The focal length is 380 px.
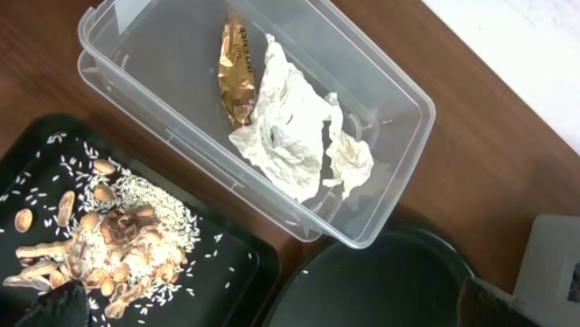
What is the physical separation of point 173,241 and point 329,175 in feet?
0.637

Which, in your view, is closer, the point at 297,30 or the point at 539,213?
the point at 297,30

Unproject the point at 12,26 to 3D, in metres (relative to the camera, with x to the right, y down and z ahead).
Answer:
(-0.266, -0.131, 0.351)

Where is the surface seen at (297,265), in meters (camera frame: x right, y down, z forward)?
(0.008, 0.120, 0.444)

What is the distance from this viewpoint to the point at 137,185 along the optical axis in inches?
14.83

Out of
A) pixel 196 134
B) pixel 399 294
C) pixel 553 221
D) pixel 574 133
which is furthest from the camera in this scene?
pixel 574 133

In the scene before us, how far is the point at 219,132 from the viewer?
0.417 metres

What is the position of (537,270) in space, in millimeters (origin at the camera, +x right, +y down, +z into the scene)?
(371, 161, 576)

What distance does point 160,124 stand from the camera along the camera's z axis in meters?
0.391

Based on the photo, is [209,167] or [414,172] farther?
[414,172]

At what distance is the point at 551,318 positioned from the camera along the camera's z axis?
1.725 feet

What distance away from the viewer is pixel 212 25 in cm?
42.8

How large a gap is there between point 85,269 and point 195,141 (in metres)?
0.158

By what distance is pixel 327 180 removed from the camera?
0.456m

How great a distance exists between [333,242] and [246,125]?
0.581 ft

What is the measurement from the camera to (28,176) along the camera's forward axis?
34.0 centimetres

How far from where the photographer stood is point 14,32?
0.351m

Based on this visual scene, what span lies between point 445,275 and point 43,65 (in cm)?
54.7

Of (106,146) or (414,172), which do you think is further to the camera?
(414,172)

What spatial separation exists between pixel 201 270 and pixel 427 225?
1.041 ft

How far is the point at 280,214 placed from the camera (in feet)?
1.435

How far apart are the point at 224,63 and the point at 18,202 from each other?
0.791 ft

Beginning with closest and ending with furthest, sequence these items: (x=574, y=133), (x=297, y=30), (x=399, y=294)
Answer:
(x=297, y=30), (x=399, y=294), (x=574, y=133)
